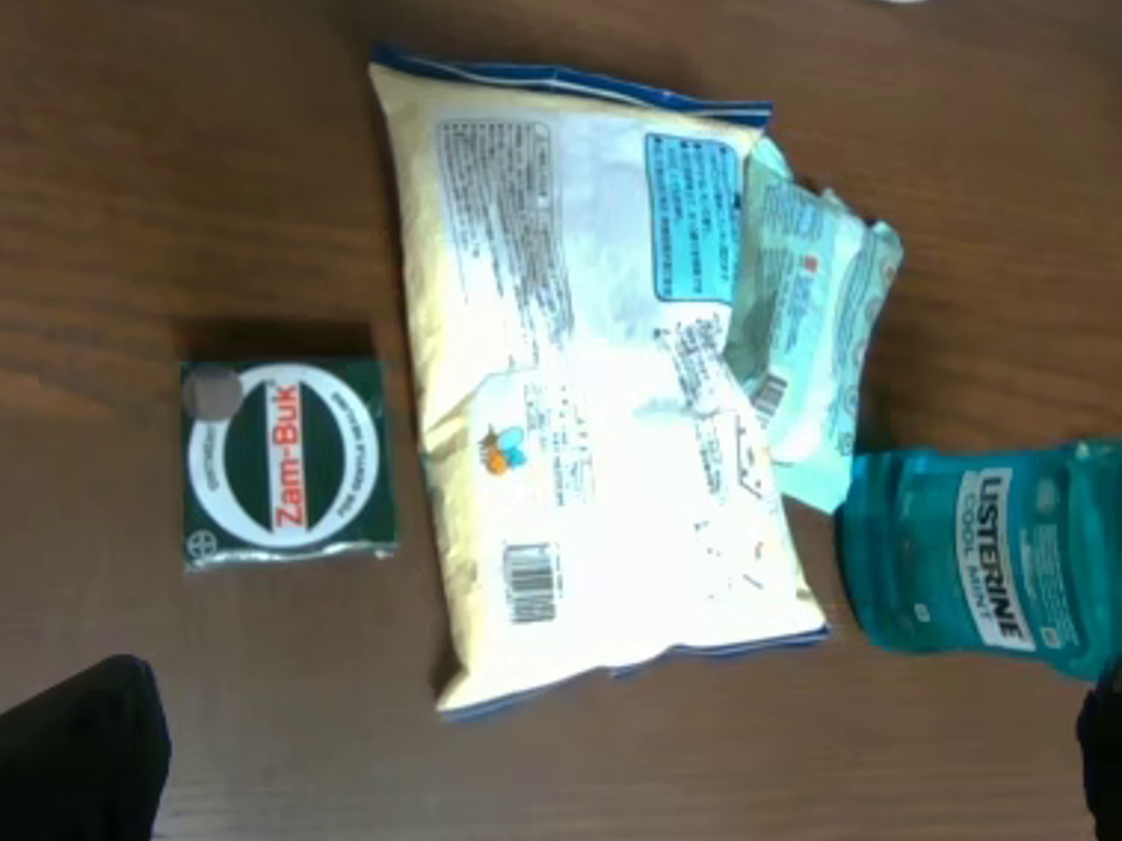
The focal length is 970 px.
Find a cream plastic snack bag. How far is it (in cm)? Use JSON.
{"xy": [596, 463], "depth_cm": 30.8}
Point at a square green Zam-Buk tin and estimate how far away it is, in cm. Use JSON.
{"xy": [282, 419], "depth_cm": 29.2}
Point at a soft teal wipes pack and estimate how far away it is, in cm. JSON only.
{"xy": [821, 259], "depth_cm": 36.0}
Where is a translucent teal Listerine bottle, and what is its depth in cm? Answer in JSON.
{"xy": [1037, 555], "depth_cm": 28.7}
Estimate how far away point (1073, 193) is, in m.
0.46
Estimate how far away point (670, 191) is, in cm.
30.0
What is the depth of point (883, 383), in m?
0.40
